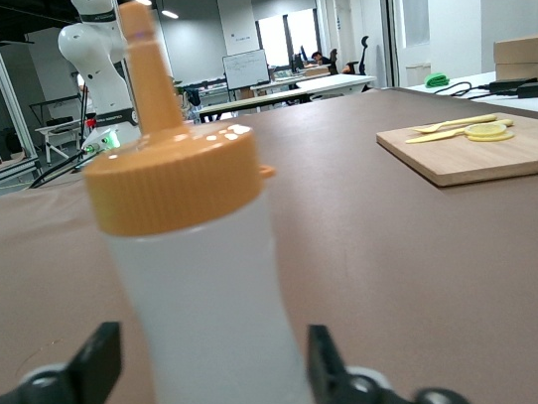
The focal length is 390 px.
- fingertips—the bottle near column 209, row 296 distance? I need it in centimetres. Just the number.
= 7.7
